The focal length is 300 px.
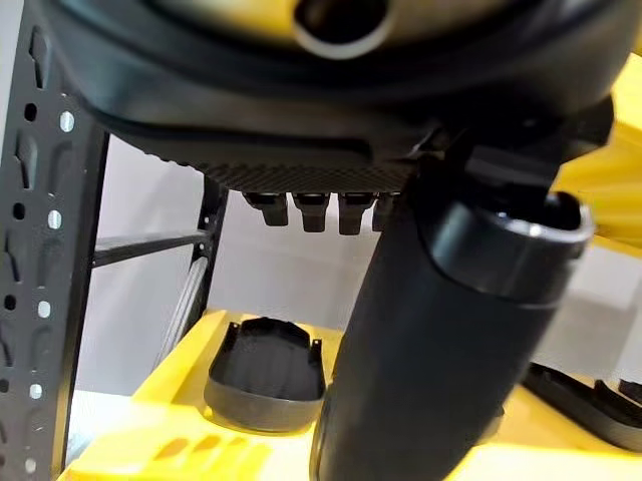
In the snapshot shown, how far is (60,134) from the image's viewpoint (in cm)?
19.8

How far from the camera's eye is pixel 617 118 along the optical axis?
0.255m

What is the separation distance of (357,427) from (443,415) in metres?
0.023

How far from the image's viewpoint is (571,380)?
22.41 inches

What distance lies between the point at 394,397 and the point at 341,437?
0.080 ft

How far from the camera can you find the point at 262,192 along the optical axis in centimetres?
9.5

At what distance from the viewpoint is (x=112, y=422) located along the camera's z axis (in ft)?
0.967

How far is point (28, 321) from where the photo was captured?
0.680 feet

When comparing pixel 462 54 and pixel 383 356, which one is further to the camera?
pixel 383 356

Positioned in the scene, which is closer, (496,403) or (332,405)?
(496,403)

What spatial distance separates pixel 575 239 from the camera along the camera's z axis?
0.051m

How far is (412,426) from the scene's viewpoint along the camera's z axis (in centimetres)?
6.8

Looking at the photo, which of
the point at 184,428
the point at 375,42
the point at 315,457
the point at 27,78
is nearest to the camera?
the point at 375,42

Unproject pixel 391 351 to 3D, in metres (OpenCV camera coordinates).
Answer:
(0.012, 0.021, 0.065)

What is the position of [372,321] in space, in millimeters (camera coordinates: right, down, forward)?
(9, 15, 70)

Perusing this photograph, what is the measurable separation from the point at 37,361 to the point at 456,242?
28.5cm

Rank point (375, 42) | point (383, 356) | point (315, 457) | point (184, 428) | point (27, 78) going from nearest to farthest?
point (375, 42), point (383, 356), point (315, 457), point (27, 78), point (184, 428)

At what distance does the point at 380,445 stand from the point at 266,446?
30.2 centimetres

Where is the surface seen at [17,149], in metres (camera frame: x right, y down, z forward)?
(-0.216, -0.072, 0.203)

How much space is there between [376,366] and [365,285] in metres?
0.019

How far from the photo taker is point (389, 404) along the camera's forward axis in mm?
69

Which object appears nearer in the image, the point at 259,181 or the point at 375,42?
the point at 375,42
